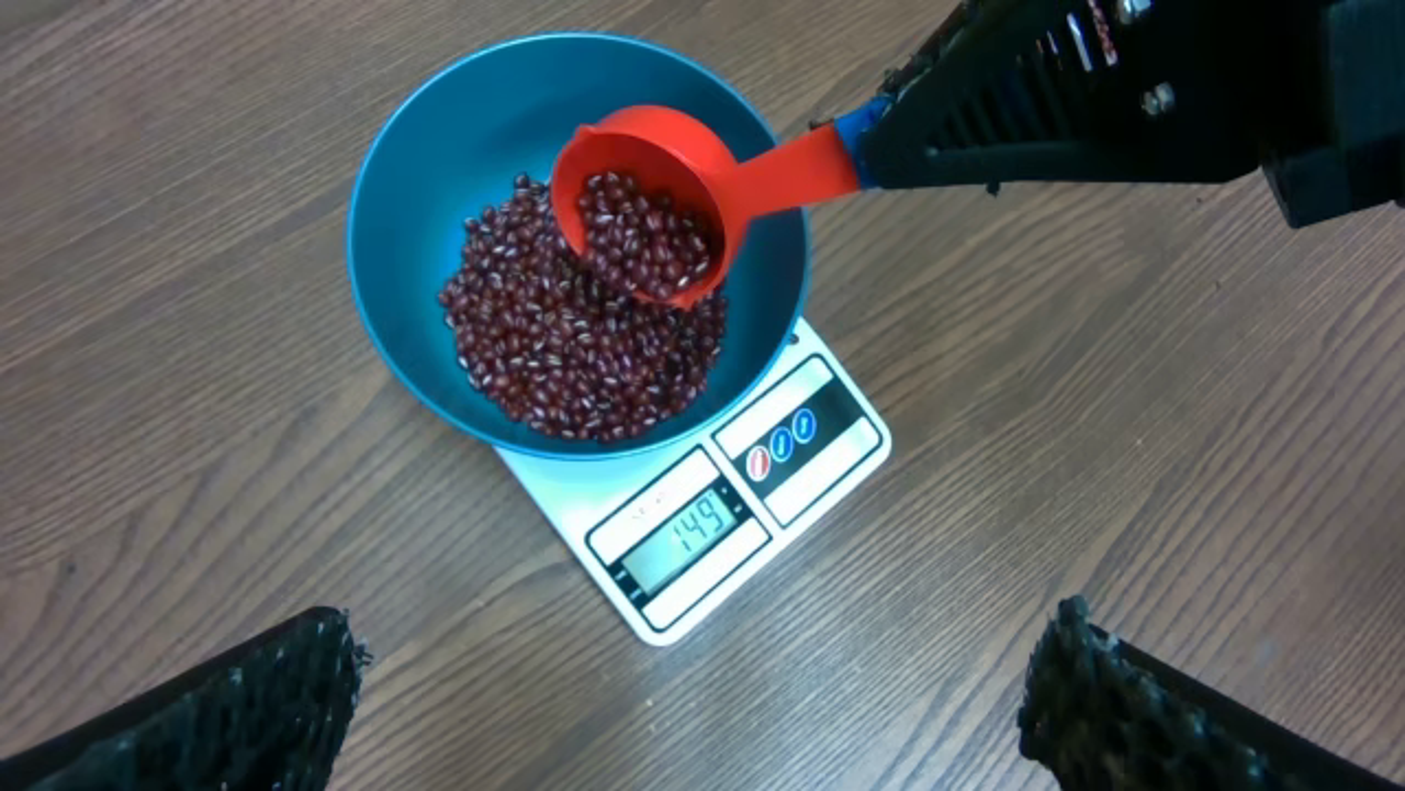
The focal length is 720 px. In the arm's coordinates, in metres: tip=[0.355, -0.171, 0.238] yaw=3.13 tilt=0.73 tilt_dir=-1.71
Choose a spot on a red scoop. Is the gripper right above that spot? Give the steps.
Red scoop: pixel (650, 141)
Going straight down, the gripper lands at: (643, 608)
Gap right in the image ≈ -0.007 m
Gap up in the image ≈ 0.133 m
Image right, in the arm's axes = (cos(yaw), sin(yaw)) = (cos(3.13), sin(3.13)) = (-1.000, 0.012)
Image up, in the arm's axes = (-sin(yaw), cos(yaw)) = (-0.012, -1.000)
Move = gap right × image right + gap up × image up = -0.007 × (-1.000, 0.012) + 0.133 × (-0.012, -1.000) = (0.005, -0.133) m
New position = tip + move = (0.355, -0.171) + (0.005, -0.133) = (0.360, -0.304) m
Length of the move = √(0.005² + (-0.133)²) = 0.133 m
Lined up (within 0.02 m)? 0.133 ≥ 0.02, so no
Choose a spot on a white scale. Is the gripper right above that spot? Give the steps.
White scale: pixel (681, 515)
Going straight down, the gripper lands at: (643, 608)
Gap right in the image ≈ 0.016 m
Gap up in the image ≈ 0.040 m
Image right, in the arm's axes = (cos(yaw), sin(yaw)) = (cos(3.13), sin(3.13)) = (-1.000, 0.012)
Image up, in the arm's axes = (-sin(yaw), cos(yaw)) = (-0.012, -1.000)
Move = gap right × image right + gap up × image up = 0.016 × (-1.000, 0.012) + 0.040 × (-0.012, -1.000) = (-0.016, -0.040) m
New position = tip + move = (0.355, -0.171) + (-0.016, -0.040) = (0.339, -0.211) m
Length of the move = √((-0.016)² + (-0.040)²) = 0.043 m
Lined up (within 0.02 m)? 0.043 ≥ 0.02, so no
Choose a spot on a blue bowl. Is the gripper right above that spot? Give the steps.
Blue bowl: pixel (486, 124)
Going straight down, the gripper lands at: (643, 608)
Gap right in the image ≈ -0.073 m
Gap up in the image ≈ 0.193 m
Image right, in the arm's axes = (cos(yaw), sin(yaw)) = (cos(3.13), sin(3.13)) = (-1.000, 0.012)
Image up, in the arm's axes = (-sin(yaw), cos(yaw)) = (-0.012, -1.000)
Move = gap right × image right + gap up × image up = -0.073 × (-1.000, 0.012) + 0.193 × (-0.012, -1.000) = (0.071, -0.194) m
New position = tip + move = (0.355, -0.171) + (0.071, -0.194) = (0.426, -0.365) m
Length of the move = √(0.071² + (-0.194)²) = 0.207 m
Lined up (within 0.02 m)? 0.207 ≥ 0.02, so no
